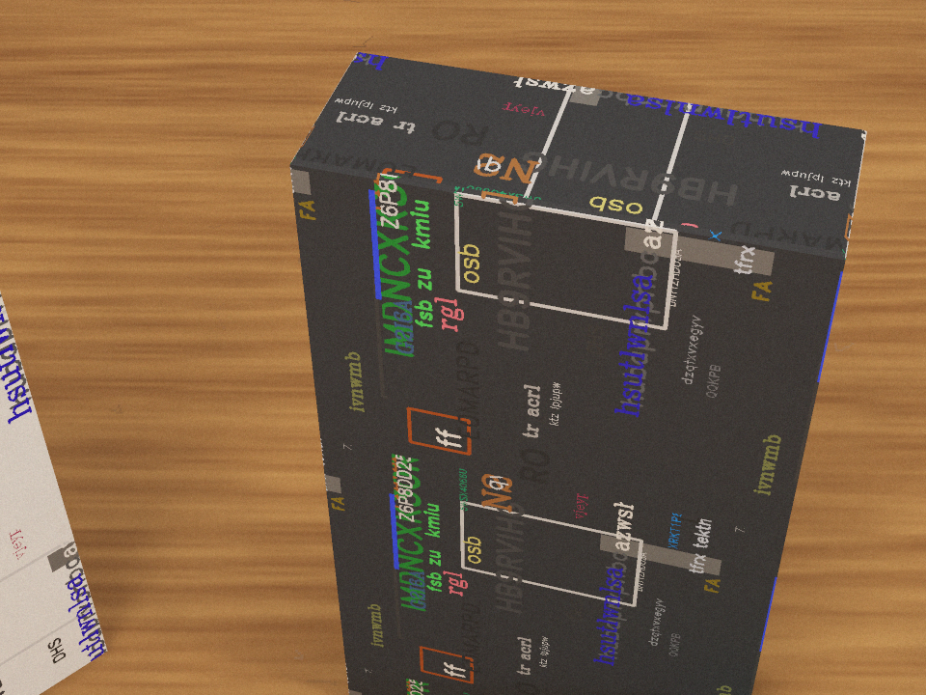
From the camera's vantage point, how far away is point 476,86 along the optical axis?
0.895ft

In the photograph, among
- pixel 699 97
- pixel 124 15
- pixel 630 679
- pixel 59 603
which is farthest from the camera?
pixel 124 15

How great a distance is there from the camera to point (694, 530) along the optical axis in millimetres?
293

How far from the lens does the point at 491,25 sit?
0.59 m

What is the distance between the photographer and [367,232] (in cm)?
26.4

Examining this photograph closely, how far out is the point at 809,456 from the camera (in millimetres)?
427

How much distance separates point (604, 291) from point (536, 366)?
24 mm

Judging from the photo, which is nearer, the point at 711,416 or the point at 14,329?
the point at 711,416

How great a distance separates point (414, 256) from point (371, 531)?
80 mm

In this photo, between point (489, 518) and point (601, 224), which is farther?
point (489, 518)

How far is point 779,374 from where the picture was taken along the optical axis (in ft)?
0.85

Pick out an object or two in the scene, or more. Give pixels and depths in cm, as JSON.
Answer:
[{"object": "box", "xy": [561, 375], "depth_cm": 27.5}]

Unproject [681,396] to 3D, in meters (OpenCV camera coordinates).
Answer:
(0.038, 0.009, 0.270)

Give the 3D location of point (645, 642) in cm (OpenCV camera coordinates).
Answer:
(3.8, 6.2, 32.2)

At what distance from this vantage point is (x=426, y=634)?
0.34 meters

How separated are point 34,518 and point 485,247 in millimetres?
138

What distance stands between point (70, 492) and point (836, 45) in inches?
12.95

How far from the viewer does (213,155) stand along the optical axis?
529 mm
